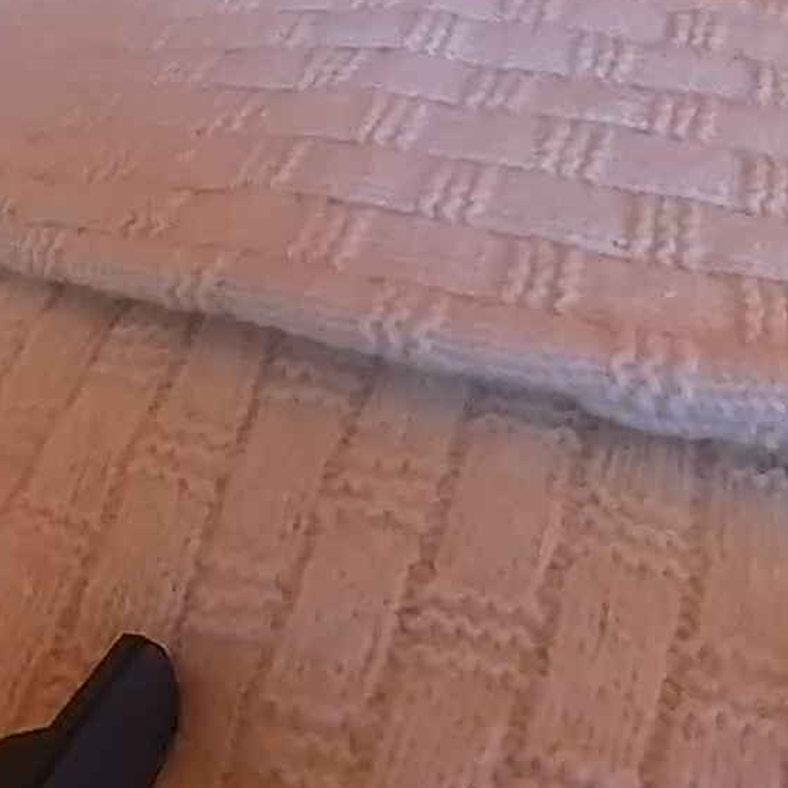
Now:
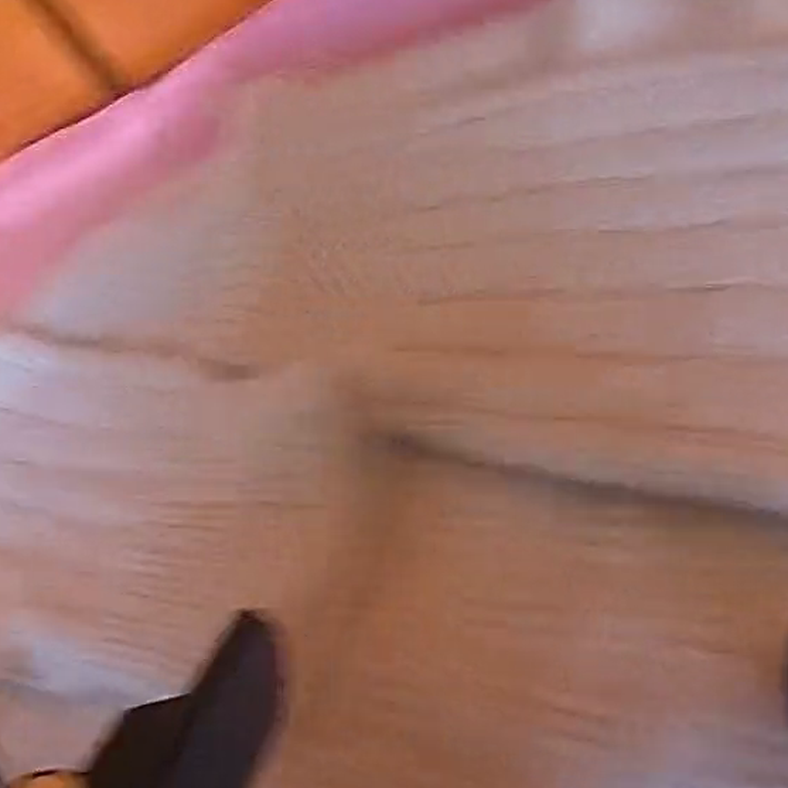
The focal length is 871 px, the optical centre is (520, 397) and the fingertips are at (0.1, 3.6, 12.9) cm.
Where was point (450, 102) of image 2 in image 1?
out of view
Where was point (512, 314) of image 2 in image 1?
[94, 145]
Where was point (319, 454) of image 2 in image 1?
out of view
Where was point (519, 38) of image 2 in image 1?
out of view
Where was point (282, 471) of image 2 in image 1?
out of view
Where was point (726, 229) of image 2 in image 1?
[316, 94]
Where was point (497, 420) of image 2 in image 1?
[43, 227]
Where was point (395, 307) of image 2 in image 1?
out of view
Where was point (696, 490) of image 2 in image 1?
[206, 305]
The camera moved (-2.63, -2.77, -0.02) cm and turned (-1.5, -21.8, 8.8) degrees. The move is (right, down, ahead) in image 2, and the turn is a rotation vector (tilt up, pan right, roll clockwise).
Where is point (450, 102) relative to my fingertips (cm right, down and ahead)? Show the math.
Match in image 1: out of view, so can't triangulate
Estimated depth ≈ 22.4 cm
Right of the camera ≈ -1.9 cm
Down from the camera ≈ -7.9 cm
Offset = (right, down, depth) - fingertips = (-1.9, -7.9, 22.4) - (0.1, 3.6, 12.9) = (-2.0, -11.5, 9.5) cm
If I closed now, would that point be between the fingertips? no
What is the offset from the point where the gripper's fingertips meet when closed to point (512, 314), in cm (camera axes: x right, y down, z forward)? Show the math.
Match in image 1: (94, 145)
Lens distortion: too large to triangulate
Estimated depth ≈ 16.8 cm
Right of the camera = (x - centre x) * depth / focal length = (512 - 520) * 16.8 / 871 = -0.2 cm
Down from the camera = (y - centre y) * depth / focal length = (314 - 397) * 16.8 / 871 = -1.6 cm
Offset = (right, down, depth) - fingertips = (-0.2, -1.6, 16.8) - (0.1, 3.6, 12.9) = (-0.3, -5.2, 3.9) cm
If I closed now, would that point be between the fingertips? no
